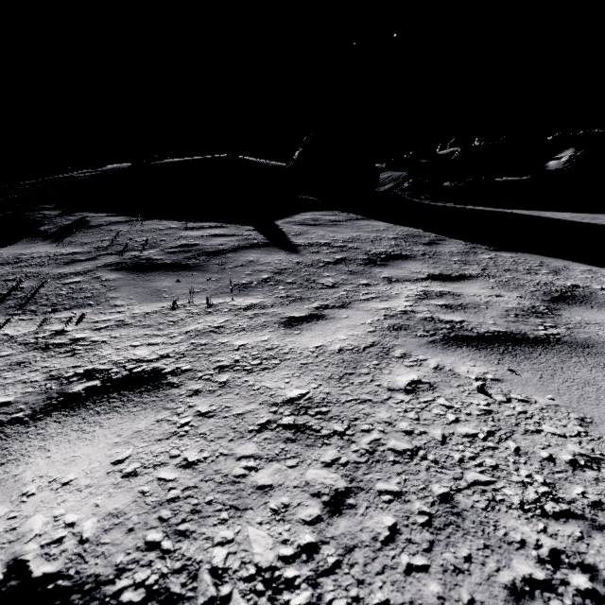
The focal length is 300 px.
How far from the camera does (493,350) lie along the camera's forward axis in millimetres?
1880

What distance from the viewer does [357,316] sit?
8.02ft

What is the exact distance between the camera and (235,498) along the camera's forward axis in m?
0.88

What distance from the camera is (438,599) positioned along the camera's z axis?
2.19ft

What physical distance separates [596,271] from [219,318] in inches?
190

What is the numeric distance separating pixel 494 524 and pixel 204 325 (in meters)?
2.06

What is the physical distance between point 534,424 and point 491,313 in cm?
154

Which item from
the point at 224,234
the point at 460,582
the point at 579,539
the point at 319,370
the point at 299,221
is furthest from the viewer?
the point at 299,221

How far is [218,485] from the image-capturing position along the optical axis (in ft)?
3.02

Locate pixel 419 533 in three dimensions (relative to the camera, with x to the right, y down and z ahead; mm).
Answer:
(309, 612, 801)

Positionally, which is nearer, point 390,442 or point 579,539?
point 579,539

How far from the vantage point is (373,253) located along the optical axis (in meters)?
4.83

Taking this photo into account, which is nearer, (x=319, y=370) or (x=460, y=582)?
(x=460, y=582)

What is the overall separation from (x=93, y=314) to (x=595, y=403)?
3.63 metres

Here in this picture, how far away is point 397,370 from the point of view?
1.61 m

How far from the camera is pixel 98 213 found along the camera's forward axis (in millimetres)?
8484

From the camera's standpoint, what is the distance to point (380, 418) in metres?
1.24

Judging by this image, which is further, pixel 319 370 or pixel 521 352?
pixel 521 352

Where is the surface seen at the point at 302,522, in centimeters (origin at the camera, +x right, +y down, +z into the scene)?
(0, 60, 82)

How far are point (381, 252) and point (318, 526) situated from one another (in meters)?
4.49

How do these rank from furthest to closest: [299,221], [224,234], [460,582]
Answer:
1. [299,221]
2. [224,234]
3. [460,582]

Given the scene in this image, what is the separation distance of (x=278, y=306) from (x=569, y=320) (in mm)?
2411

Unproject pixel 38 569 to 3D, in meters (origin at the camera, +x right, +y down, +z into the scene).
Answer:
(-0.62, 0.63, 0.71)
